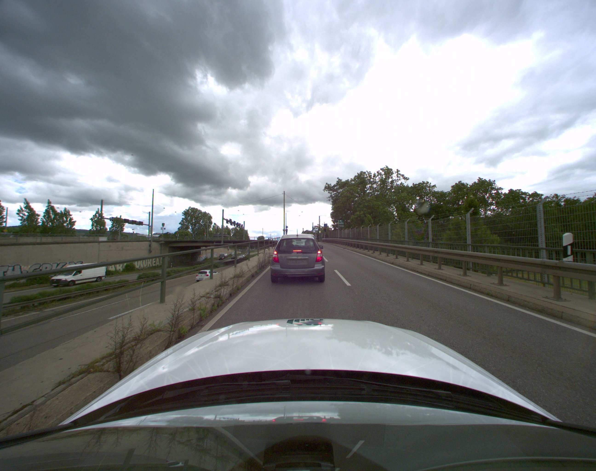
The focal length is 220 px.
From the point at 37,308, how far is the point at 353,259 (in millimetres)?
22638

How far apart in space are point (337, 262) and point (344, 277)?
4.10m

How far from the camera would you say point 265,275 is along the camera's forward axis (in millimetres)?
8383

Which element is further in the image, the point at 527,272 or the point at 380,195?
the point at 380,195

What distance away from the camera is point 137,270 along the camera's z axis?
46.1 m

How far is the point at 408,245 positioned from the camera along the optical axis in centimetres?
1259

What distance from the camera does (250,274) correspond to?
795 centimetres

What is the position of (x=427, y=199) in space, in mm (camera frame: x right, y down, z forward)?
(31330, -8589, 55657)

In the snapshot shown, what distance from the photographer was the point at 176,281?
97.5ft

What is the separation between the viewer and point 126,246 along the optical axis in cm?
4399

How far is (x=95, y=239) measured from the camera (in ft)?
146

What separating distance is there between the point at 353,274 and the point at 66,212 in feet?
195

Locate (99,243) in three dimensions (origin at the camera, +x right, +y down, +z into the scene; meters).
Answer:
(-34.59, 1.61, 38.14)

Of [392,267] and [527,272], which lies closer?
[527,272]

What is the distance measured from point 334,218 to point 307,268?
3605 cm

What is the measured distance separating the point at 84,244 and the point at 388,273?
46.2m

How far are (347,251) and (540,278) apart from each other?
569 inches

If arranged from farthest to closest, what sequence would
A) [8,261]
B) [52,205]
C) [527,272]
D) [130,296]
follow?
[52,205]
[8,261]
[130,296]
[527,272]

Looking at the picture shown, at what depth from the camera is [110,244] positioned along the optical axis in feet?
132

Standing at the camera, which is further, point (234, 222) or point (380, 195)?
point (234, 222)

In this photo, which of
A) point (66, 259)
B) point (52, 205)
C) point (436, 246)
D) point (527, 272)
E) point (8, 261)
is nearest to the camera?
point (527, 272)

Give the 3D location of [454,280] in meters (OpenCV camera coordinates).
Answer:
(4.71, 1.41, 6.92)

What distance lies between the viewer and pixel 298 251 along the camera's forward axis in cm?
686
